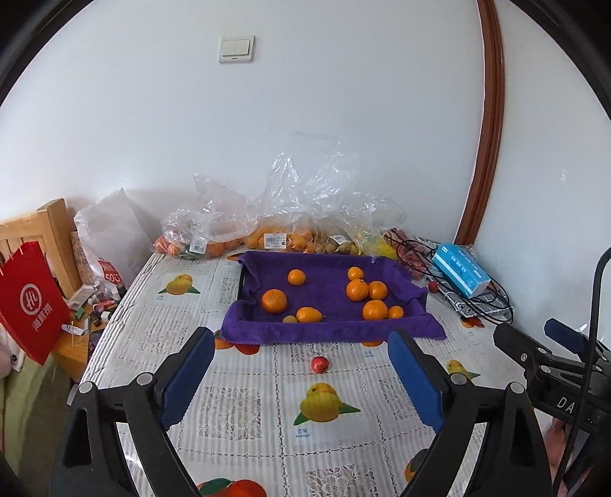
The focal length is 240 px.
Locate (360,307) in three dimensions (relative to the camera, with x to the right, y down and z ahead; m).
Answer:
(0.109, 0.078, 0.425)

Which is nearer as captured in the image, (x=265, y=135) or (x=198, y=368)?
(x=198, y=368)

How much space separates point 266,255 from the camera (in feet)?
1.617

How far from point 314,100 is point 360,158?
0.201 m

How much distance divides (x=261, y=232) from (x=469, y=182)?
71.1 cm

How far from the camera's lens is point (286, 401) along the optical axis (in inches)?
10.28

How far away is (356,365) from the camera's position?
32.2cm

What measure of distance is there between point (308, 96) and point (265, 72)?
12.8 centimetres

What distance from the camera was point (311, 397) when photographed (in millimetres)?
270

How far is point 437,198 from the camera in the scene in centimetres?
65.1

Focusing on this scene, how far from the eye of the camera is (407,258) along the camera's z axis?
0.553 metres

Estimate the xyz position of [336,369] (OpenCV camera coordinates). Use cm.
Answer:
(5.0, 15.0, 31.4)

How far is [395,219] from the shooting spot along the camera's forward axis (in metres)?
0.444

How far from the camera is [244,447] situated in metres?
0.201

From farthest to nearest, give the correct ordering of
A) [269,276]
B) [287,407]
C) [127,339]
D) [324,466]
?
[269,276] → [127,339] → [287,407] → [324,466]

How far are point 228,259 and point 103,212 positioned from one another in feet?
1.203

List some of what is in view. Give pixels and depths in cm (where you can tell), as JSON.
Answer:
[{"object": "small yellowish fruit", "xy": [289, 318], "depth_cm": 35.9}, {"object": "red paper bag", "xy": [29, 302]}, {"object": "small red fruit", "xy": [320, 364], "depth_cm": 29.9}, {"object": "purple towel", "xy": [332, 325], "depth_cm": 34.1}, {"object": "blue tissue box", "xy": [460, 273], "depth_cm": 48.0}]

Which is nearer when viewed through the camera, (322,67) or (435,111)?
(322,67)
